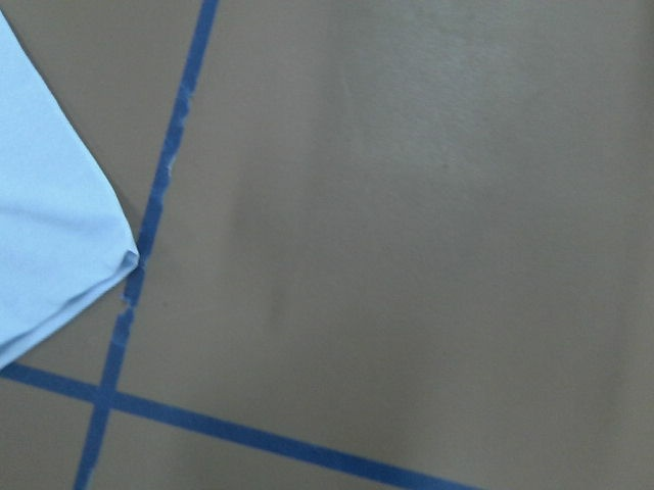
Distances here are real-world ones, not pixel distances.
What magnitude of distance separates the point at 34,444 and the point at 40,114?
7.55 inches

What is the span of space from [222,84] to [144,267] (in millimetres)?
116

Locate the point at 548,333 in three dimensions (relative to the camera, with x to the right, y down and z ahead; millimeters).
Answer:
(115, 47, 247)

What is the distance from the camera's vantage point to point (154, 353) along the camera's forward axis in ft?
0.86

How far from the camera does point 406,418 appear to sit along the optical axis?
0.813 ft

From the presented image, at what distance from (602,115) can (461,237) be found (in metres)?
0.10

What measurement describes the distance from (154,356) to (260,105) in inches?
6.06

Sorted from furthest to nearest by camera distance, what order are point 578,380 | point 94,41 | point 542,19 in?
1. point 94,41
2. point 542,19
3. point 578,380

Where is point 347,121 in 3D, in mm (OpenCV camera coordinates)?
(11, -69, 268)

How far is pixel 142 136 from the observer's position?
0.28 meters

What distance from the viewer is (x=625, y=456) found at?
23.7cm

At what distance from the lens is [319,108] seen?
27.0cm

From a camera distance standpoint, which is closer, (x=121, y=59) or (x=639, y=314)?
(x=639, y=314)

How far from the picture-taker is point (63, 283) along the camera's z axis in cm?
27.0

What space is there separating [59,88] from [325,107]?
163 millimetres

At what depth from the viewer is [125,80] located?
0.928ft

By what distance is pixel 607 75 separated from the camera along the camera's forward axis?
25.9cm

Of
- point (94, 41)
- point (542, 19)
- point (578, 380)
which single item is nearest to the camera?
point (578, 380)

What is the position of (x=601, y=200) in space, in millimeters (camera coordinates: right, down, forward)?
(146, -23, 252)

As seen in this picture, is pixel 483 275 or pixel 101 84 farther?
pixel 101 84

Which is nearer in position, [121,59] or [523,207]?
[523,207]

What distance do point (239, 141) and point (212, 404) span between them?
14.8 cm

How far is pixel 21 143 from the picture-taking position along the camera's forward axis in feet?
0.93
